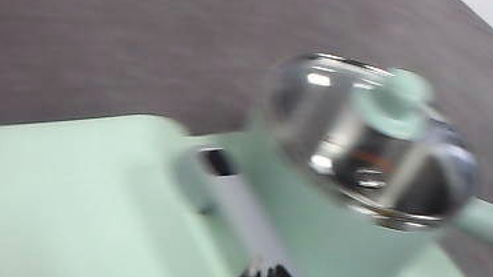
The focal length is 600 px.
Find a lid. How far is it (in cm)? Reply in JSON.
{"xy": [356, 124], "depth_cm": 38.1}
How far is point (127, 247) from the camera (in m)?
0.331
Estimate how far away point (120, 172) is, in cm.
36.9
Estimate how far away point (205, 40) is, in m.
0.682
